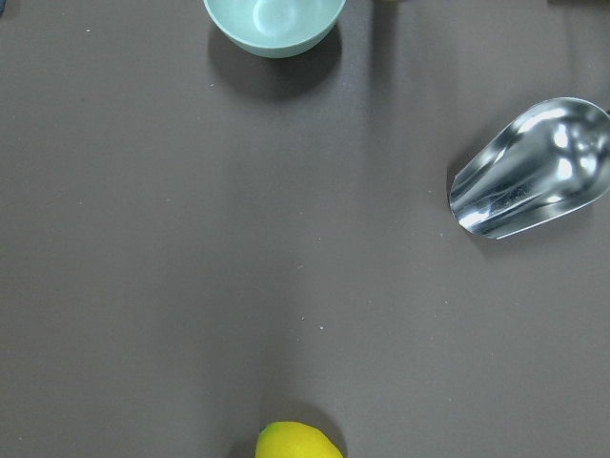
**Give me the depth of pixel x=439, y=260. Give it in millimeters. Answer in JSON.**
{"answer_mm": 415}

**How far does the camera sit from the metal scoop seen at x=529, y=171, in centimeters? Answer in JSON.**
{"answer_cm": 39.7}

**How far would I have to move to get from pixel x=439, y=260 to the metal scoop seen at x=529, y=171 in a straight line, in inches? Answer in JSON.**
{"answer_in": 4.4}

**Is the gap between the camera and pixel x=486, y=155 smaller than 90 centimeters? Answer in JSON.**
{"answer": true}

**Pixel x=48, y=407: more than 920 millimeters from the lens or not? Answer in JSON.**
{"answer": false}

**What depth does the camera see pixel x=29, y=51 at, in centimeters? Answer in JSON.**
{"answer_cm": 45.4}

